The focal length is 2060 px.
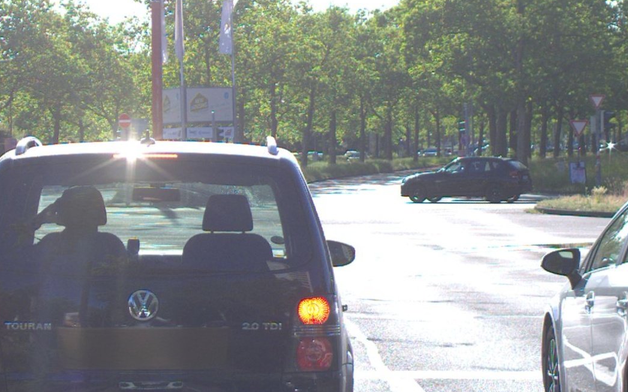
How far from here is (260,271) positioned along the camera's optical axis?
8011mm

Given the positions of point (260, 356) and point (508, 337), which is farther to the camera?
point (508, 337)

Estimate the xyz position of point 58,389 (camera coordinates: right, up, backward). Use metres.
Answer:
(-1.00, -0.76, -8.04)

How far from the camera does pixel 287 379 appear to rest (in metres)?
7.98

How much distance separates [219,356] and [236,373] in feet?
0.51

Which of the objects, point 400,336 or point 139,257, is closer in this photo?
point 139,257

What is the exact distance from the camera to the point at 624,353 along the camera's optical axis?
9.86 meters

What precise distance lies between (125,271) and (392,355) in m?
7.39

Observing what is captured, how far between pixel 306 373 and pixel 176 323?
0.55 m

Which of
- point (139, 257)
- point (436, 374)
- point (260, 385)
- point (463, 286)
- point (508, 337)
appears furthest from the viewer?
point (463, 286)

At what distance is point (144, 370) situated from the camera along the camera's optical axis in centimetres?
803

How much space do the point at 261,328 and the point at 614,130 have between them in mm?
68429

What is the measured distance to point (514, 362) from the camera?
16.2 metres

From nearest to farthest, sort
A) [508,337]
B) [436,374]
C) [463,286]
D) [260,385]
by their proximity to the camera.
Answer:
[260,385] → [436,374] → [508,337] → [463,286]

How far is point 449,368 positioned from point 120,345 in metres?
7.88

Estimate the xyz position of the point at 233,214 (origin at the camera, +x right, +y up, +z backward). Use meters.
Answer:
(-0.32, -0.07, -8.05)

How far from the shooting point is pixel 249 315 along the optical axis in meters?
7.93

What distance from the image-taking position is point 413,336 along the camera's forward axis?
18.7 m

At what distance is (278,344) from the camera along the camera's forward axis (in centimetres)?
797

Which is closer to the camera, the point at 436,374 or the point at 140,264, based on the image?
the point at 140,264

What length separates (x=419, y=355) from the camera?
1676 centimetres

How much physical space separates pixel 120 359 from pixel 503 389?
21.6 feet

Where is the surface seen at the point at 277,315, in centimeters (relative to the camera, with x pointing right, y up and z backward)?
(-14, -47, -807)
